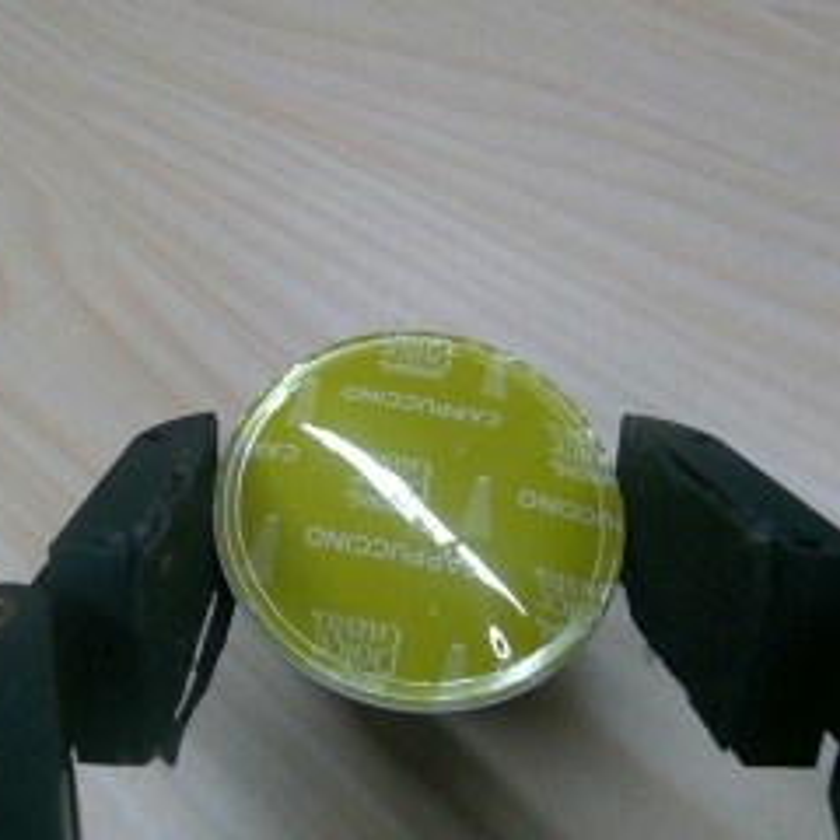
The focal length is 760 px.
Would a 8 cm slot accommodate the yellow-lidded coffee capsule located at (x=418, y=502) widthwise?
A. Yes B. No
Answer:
A. Yes
